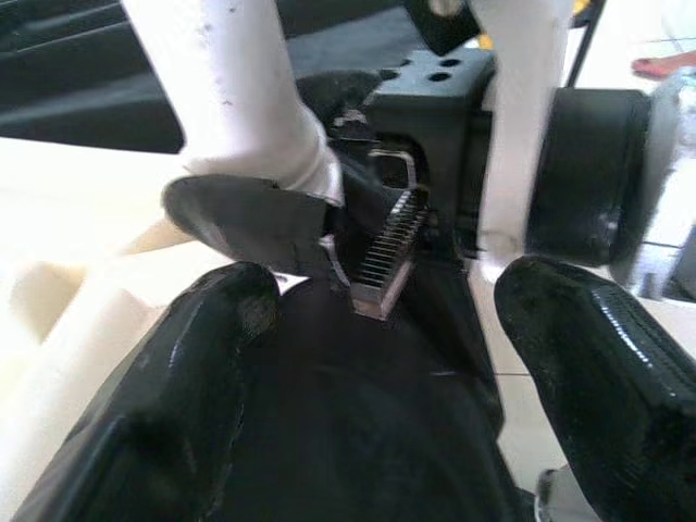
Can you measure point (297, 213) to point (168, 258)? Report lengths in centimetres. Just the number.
6.6
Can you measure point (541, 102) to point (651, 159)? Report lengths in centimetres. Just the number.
2.7
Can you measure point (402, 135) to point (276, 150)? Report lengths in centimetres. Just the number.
3.7
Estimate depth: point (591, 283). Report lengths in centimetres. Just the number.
7.3
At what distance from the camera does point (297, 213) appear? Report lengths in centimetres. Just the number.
10.2
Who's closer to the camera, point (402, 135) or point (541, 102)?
point (541, 102)
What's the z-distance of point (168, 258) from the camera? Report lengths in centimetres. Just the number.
14.6
